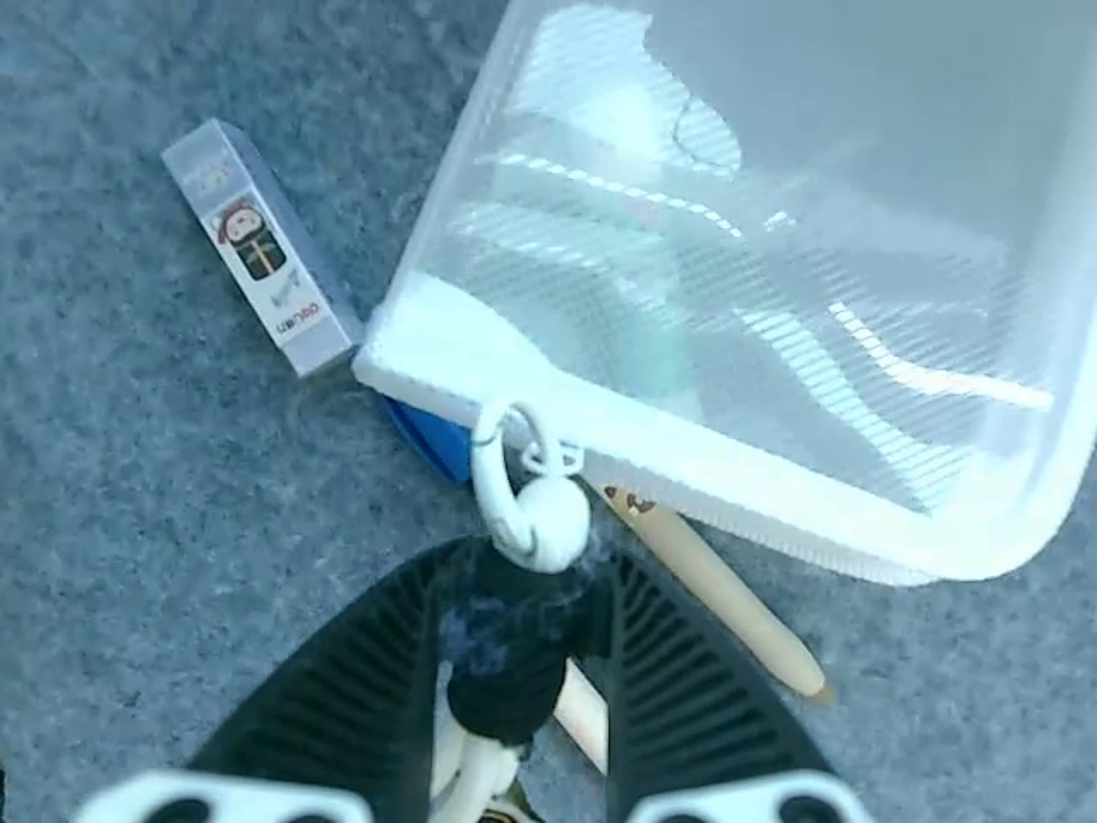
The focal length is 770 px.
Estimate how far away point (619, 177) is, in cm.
19.1
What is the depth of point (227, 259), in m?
0.182
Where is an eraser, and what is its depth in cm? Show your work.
Location: (237, 201)
Opposite edges: (194, 131), (337, 361)
Apparent size = √((337 - 194)² + (361 - 131)²) = 271 px
True size ≈ 6.2 cm
Depth = focal length × true size / apparent size = 770 × 6.2 / 271 = 17.6 cm
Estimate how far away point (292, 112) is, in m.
0.193
